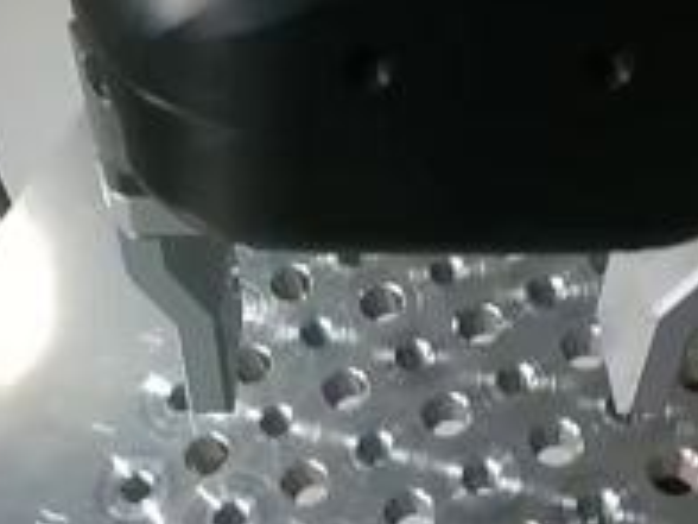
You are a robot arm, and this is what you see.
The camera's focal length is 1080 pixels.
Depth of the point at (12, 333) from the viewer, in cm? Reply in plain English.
22.4 cm or so.
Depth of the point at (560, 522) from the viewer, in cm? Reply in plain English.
17.9 cm or so.
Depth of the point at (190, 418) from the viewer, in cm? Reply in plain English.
20.4 cm or so.
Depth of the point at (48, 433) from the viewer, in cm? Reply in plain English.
20.8 cm or so.
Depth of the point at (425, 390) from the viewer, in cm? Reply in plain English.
19.8 cm or so.
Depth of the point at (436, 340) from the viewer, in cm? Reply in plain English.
20.4 cm or so.
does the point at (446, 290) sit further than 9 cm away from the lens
Yes.
